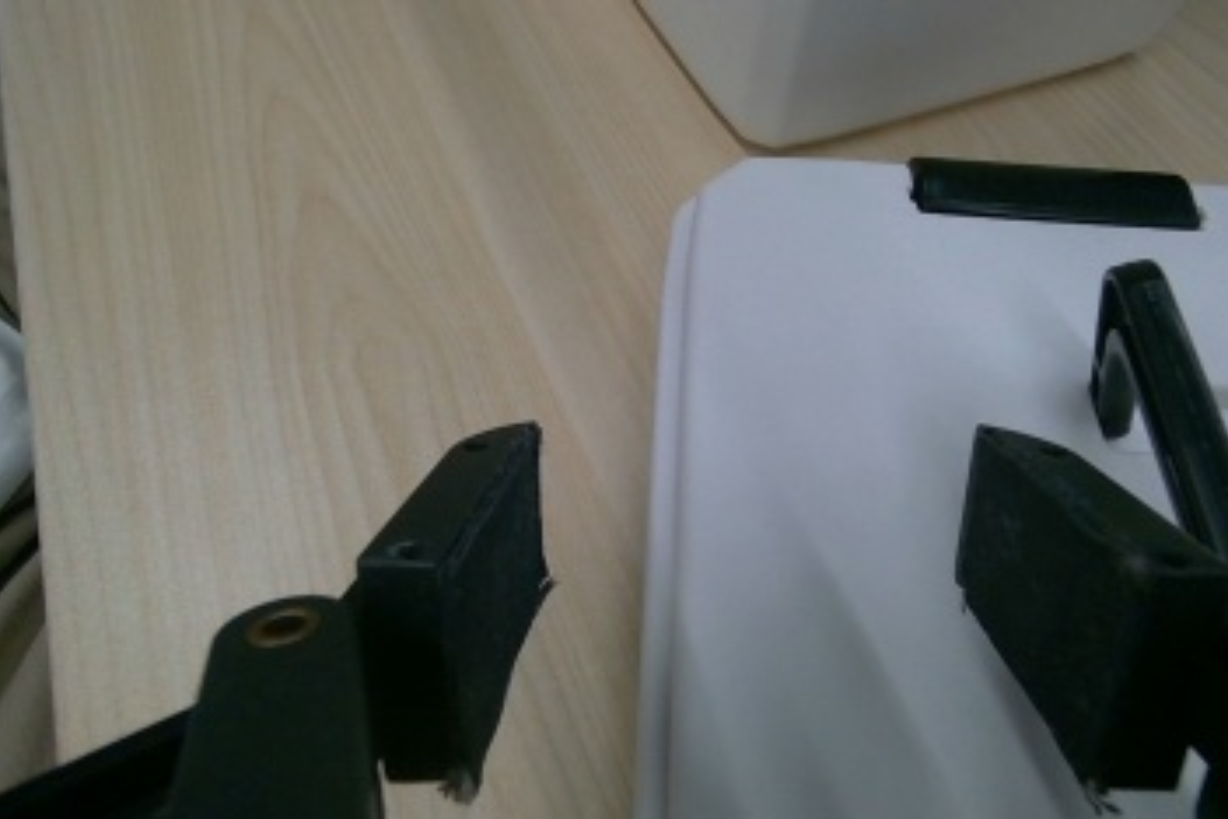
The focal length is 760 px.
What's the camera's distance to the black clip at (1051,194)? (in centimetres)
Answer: From the lens, the black clip at (1051,194) is about 17.7 centimetres away.
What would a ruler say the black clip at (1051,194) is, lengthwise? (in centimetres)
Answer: The estimated length of the black clip at (1051,194) is 7.0 centimetres.
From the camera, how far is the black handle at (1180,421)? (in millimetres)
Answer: The black handle at (1180,421) sits 103 millimetres from the camera.
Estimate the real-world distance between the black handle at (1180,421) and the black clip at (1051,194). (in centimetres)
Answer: The distance from the black handle at (1180,421) to the black clip at (1051,194) is 9.3 centimetres.
